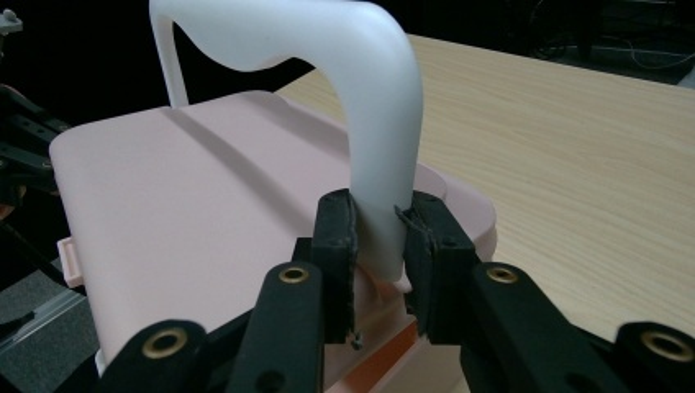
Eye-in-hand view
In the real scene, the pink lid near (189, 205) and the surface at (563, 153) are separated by 377 mm, point to point.
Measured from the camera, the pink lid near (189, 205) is 163 mm away.
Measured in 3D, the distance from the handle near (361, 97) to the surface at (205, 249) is 85 mm.
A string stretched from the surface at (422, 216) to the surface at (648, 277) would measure 282 mm.
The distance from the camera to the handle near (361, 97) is 82 mm.
